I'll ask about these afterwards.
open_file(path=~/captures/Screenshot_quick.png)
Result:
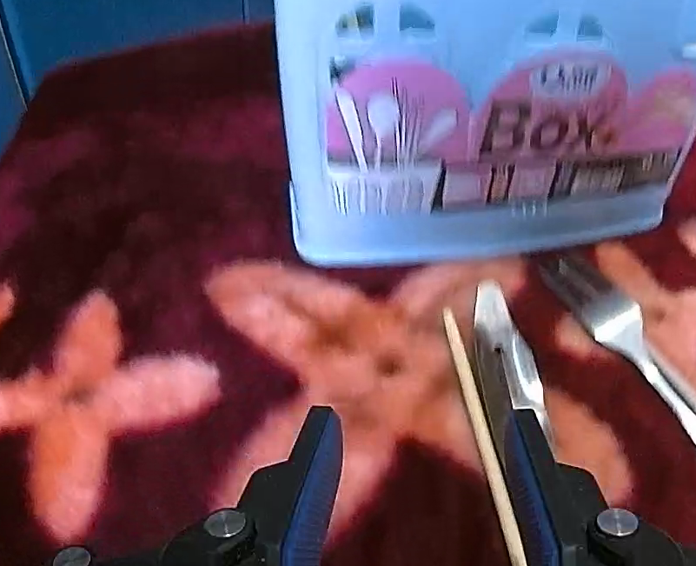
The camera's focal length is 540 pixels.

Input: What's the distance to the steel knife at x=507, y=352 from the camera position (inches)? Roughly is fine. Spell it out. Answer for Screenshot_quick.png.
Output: Seven inches
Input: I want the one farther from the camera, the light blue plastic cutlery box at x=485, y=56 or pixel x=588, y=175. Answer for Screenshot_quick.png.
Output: Pixel x=588, y=175
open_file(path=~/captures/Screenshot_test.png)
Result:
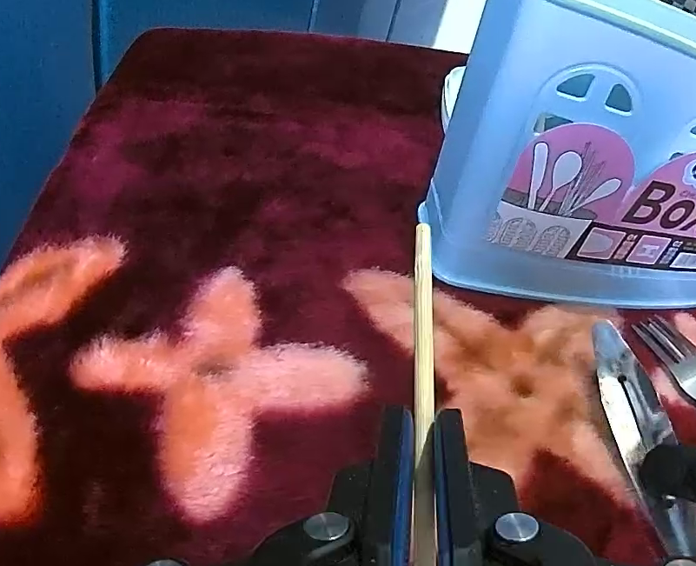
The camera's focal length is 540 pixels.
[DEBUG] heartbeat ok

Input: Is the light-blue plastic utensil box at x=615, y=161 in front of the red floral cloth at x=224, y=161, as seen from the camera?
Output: Yes
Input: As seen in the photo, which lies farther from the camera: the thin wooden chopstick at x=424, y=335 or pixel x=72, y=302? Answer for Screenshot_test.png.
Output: Pixel x=72, y=302
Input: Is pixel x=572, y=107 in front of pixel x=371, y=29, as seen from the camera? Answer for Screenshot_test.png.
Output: Yes
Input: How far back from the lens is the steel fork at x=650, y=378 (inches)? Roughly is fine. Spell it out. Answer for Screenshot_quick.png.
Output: Seven inches
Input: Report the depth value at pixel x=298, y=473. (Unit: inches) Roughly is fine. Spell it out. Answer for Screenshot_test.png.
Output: Six inches
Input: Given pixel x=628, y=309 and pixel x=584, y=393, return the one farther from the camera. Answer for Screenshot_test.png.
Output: Pixel x=628, y=309
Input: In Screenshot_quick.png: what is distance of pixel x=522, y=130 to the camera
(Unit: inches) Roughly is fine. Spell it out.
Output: Seven inches
